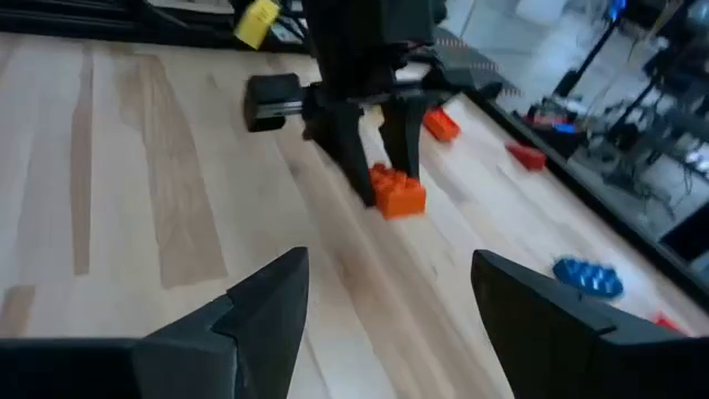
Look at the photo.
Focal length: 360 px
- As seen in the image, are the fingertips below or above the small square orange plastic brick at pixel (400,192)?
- below
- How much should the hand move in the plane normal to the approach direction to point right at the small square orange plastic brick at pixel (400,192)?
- 1.7 cm to the right, 3.2 cm down
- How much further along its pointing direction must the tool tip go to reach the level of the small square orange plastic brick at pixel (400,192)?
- 15.1 cm
